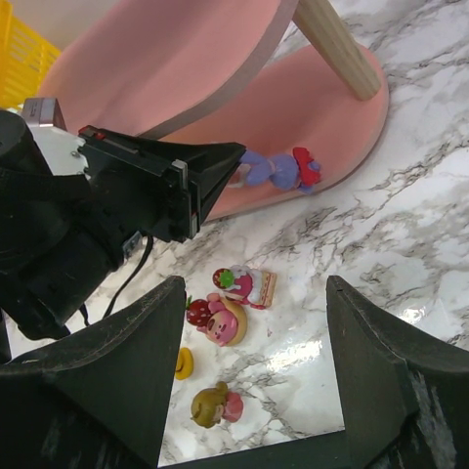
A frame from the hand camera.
Question: What is the current distance between the fingertips and the wooden post at pixel (317, 19)? A rough figure will do.
Answer: Approximately 231 mm.

